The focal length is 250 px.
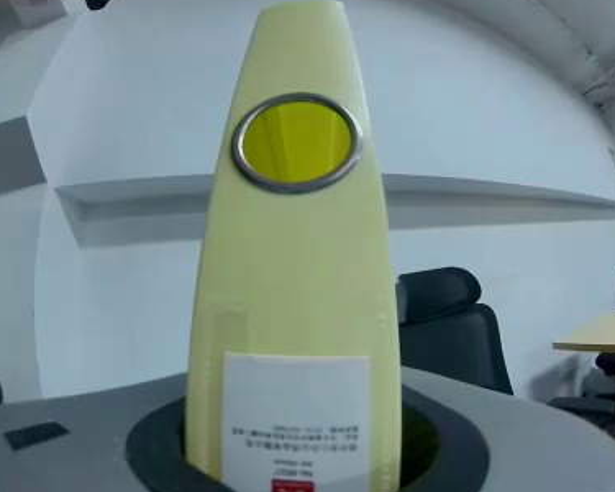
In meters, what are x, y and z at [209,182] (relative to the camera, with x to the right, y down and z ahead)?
(-0.300, -0.191, 0.708)

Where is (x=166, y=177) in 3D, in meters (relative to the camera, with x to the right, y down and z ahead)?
(-0.406, -0.193, 0.640)

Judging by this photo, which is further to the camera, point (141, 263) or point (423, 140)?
point (423, 140)

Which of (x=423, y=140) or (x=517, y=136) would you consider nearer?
(x=423, y=140)

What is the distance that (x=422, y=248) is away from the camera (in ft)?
3.09

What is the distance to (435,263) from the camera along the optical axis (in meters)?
0.94

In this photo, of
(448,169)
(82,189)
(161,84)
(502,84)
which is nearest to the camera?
(82,189)

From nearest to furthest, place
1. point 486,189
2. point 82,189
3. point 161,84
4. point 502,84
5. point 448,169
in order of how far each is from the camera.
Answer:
1. point 82,189
2. point 161,84
3. point 448,169
4. point 486,189
5. point 502,84

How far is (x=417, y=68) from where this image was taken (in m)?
0.97

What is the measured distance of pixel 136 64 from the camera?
65.3 cm

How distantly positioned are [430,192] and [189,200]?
972 mm

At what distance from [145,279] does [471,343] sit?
1.14m

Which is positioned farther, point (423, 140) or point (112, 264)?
point (423, 140)

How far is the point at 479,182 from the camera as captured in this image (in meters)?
0.92

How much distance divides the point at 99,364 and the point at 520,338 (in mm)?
1764

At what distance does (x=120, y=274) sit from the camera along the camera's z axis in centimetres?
69.6

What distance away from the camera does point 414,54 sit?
99.9cm

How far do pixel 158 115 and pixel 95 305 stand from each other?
2.114 feet

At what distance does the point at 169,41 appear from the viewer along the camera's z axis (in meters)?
0.70

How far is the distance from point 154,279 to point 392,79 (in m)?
1.20

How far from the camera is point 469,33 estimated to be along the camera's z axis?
1281mm

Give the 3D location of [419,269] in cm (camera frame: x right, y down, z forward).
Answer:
(43.5, 9.5, 91.6)

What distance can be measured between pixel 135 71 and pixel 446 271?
136.1cm
